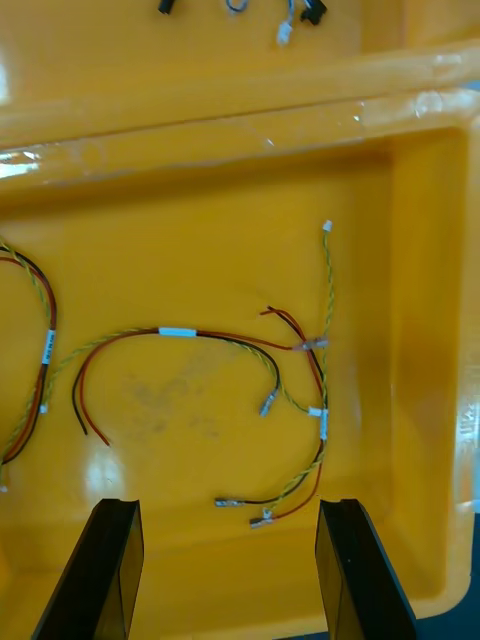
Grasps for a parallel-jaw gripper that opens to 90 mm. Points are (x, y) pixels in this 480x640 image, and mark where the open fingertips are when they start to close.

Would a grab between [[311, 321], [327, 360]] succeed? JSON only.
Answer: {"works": true}

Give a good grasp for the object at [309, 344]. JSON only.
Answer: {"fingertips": [[312, 321], [319, 362]]}

